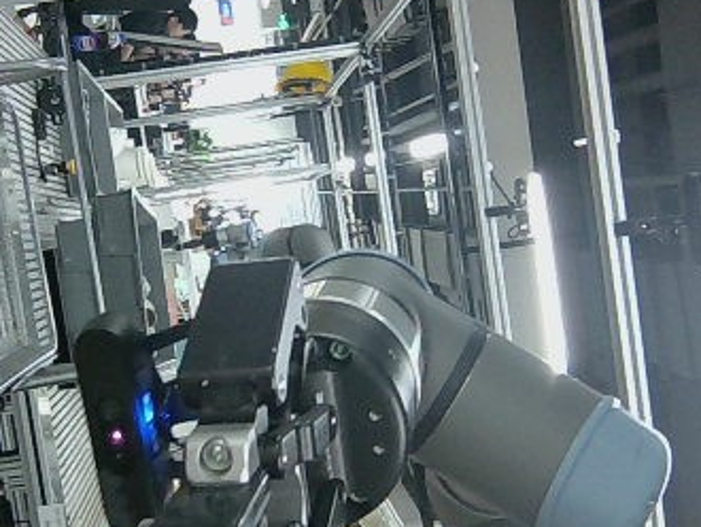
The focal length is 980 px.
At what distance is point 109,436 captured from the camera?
0.400 meters

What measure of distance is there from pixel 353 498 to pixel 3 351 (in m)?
0.592

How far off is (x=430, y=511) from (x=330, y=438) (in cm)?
16.5

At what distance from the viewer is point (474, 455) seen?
504 millimetres

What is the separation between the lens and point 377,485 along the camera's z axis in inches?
15.75

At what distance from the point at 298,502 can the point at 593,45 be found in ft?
3.613

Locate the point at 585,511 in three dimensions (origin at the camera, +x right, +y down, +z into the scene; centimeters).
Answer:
(11.5, 12.3, 50.2)

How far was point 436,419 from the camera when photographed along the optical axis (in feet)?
1.643

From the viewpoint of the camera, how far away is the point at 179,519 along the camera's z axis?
1.033ft

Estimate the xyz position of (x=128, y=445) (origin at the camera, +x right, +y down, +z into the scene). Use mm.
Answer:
(-91, 75, 398)

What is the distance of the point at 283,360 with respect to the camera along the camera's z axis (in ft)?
1.113

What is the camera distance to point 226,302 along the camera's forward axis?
1.174ft

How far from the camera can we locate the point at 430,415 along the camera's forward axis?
0.500m

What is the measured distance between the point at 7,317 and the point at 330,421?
25.88 inches

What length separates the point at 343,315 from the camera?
0.421 meters

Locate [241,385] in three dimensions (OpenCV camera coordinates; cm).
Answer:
(-3.7, 4.1, 32.9)

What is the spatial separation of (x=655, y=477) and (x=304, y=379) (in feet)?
0.735
